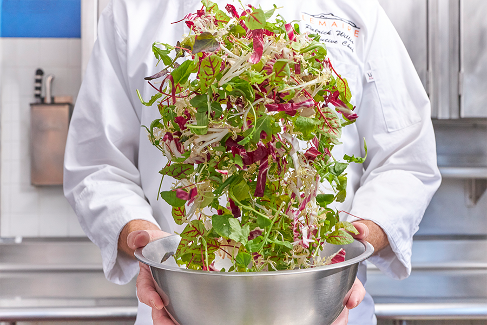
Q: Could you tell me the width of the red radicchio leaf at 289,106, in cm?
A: around 1.8cm
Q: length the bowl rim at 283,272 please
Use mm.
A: around 345mm
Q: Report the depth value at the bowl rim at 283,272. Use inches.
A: around 27.2in
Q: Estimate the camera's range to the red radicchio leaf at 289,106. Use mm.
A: around 719mm
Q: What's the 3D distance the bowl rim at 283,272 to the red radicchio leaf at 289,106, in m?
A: around 0.236m
